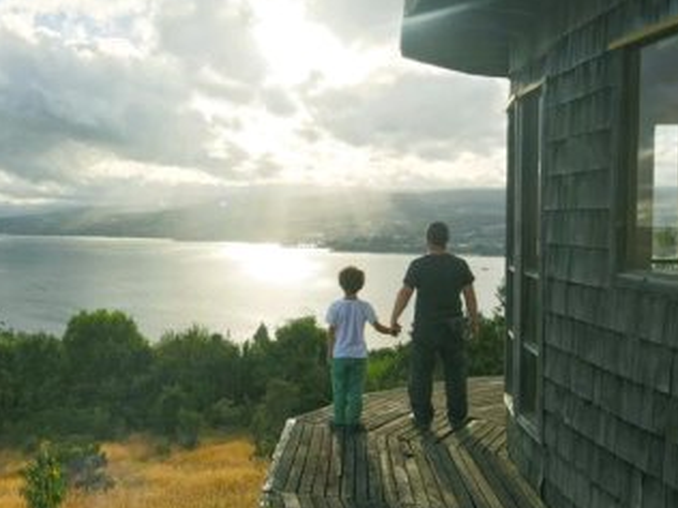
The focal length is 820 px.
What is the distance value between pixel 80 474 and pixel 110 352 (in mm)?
29152

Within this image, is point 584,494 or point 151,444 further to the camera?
point 151,444

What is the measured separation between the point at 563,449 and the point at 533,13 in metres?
3.33

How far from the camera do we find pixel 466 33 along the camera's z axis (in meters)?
7.48

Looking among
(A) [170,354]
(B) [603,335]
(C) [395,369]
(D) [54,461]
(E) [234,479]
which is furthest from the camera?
(A) [170,354]

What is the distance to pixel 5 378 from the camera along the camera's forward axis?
44.4m

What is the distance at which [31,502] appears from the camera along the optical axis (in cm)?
439

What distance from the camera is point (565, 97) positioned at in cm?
602

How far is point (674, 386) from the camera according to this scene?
14.8 feet

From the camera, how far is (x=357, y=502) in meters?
5.90

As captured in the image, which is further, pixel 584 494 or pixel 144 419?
pixel 144 419

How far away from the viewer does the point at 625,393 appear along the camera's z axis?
197 inches

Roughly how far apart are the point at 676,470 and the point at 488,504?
71.9 inches

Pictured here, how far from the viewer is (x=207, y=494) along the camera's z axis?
1205cm

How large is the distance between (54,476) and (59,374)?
44196mm

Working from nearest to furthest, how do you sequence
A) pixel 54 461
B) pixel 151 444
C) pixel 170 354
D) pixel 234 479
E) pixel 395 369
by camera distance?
pixel 54 461 < pixel 234 479 < pixel 395 369 < pixel 151 444 < pixel 170 354

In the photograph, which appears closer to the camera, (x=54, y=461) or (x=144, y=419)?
(x=54, y=461)

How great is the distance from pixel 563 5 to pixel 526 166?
138cm

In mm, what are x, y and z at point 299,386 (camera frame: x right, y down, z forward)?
(-1895, 5853, 35986)

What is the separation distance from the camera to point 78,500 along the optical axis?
13.6 metres

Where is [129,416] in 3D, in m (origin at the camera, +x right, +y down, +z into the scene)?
(-11.23, 8.70, 42.24)

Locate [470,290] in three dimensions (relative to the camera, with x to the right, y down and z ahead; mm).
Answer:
(1097, 317, 7334)

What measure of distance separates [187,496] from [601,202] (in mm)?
8761
